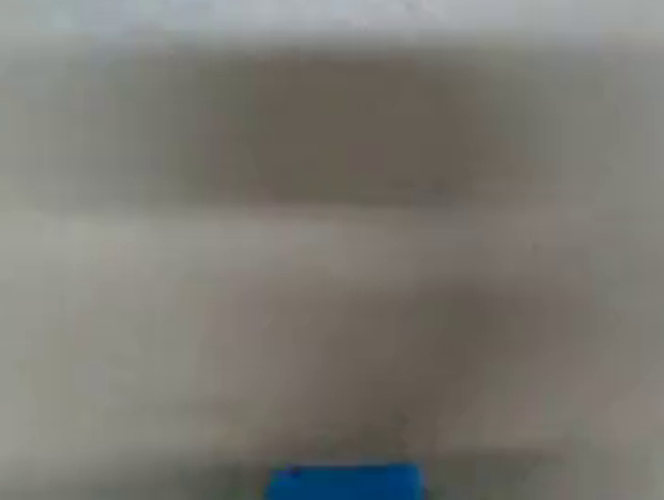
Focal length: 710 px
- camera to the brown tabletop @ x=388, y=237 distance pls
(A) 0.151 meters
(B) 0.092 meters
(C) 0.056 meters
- A
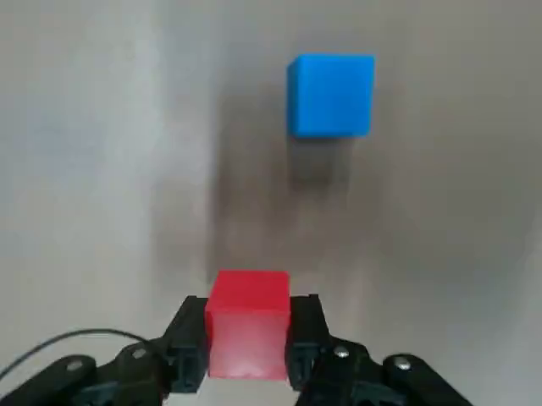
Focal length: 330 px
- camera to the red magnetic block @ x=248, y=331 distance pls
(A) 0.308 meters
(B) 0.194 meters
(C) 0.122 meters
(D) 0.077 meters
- C
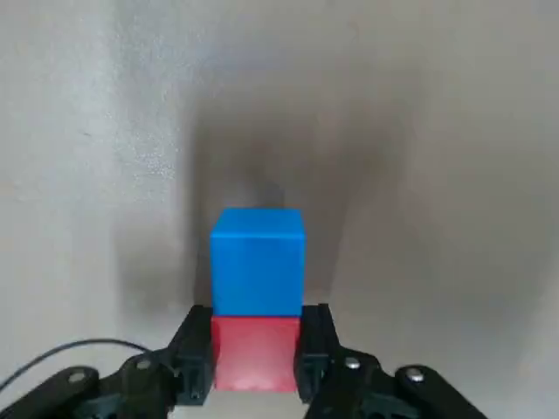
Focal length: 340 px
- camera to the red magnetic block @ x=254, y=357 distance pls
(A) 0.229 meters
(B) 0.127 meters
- B
